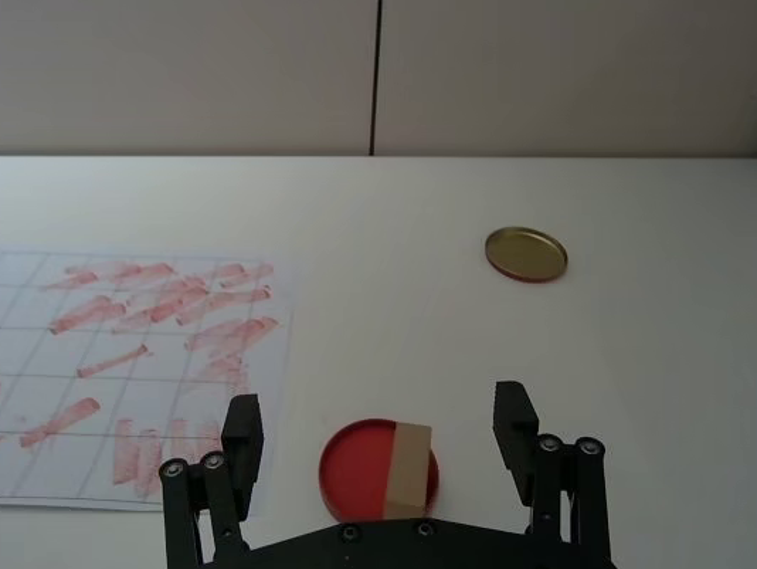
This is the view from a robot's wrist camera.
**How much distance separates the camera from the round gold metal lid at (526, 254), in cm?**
Depth: 44.8 centimeters.

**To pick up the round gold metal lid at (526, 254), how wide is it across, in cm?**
That'd be about 6.8 centimeters.

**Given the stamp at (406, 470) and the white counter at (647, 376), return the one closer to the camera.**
Pretty sure it's the stamp.

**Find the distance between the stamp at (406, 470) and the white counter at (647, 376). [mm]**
Roughly 199 millimeters in a straight line.

